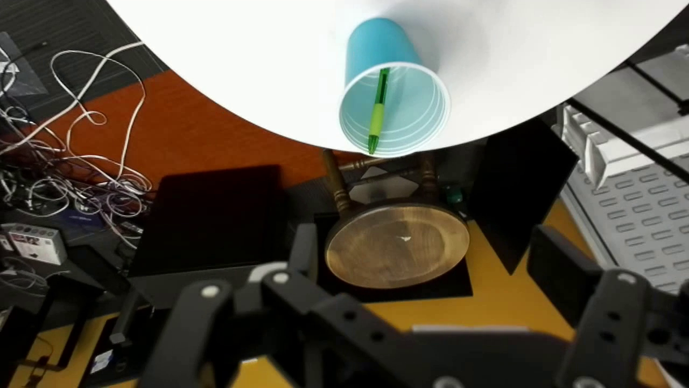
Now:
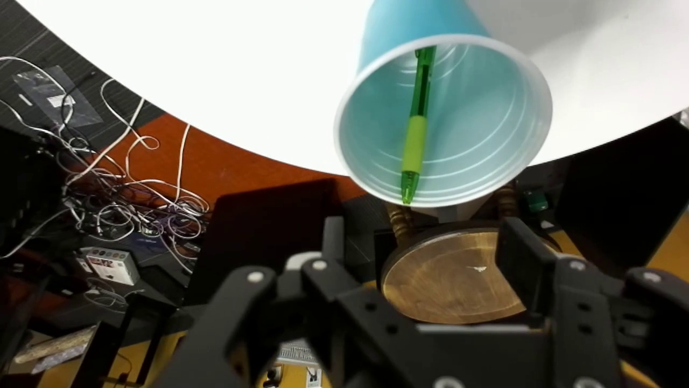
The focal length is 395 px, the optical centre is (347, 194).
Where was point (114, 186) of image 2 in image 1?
[51, 159]
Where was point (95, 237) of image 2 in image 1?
[23, 211]
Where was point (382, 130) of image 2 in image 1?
[356, 111]
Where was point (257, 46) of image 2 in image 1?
[272, 49]
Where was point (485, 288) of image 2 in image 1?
[409, 256]
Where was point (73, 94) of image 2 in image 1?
[18, 62]
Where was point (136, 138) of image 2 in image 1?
[82, 112]
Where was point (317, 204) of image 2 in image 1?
[263, 188]
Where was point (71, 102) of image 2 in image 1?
[14, 70]
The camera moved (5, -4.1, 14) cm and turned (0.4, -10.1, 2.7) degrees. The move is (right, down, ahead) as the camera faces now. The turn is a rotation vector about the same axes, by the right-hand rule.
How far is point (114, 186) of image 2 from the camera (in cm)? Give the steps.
Same point in image 1: (51, 159)
Lens distortion: small
With the camera's turn undone = (51, 159) rotated by (-0.4, 10.1, -2.7) degrees = (147, 176)
Disparity in x = 147 − 114 = 33 px
Pixels from centre = 147 − 347 = -200 px
Depth = (focal length × move right − pixels from centre × move ahead) / disparity = (395 × 5 − (-200) × 14) / 33 = (1975 − (-2800)) / 33 = 4775 / 33 = 144.7 cm
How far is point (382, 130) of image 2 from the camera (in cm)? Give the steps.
Same point in image 1: (356, 111)
Lens distortion: small
With the camera's turn undone = (356, 111) rotated by (-0.4, 10.1, -2.7) degrees = (423, 110)
Disparity in x = 423 − 382 = 41 px
Pixels from centre = 423 − 347 = 76 px
Depth = (focal length × move right − pixels from centre × move ahead) / disparity = (395 × 5 − 76 × 14) / 41 = (1975 − 1064) / 41 = 911 / 41 = 22.2 cm
